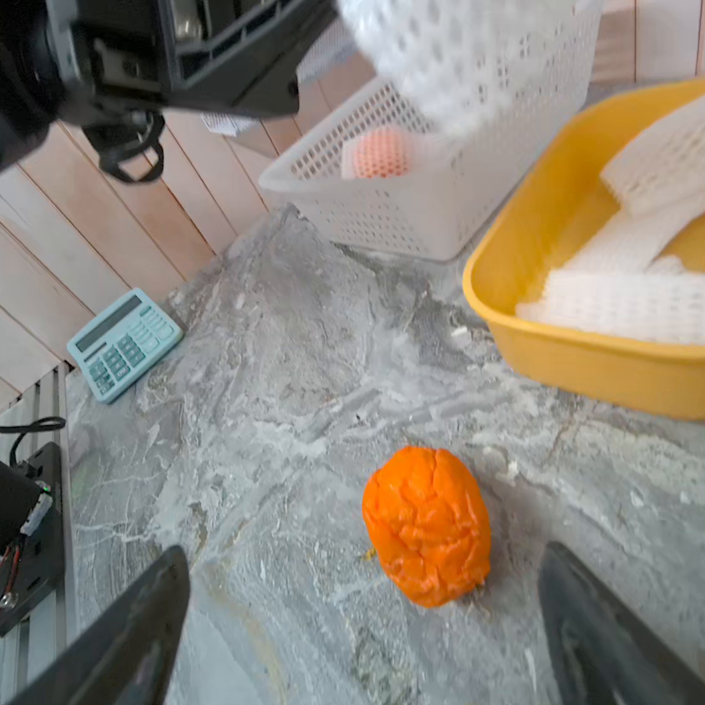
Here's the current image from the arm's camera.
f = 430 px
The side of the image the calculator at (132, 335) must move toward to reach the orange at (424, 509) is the right.
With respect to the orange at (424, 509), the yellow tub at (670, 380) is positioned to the right in the frame.
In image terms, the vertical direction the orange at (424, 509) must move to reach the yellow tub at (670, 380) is up.
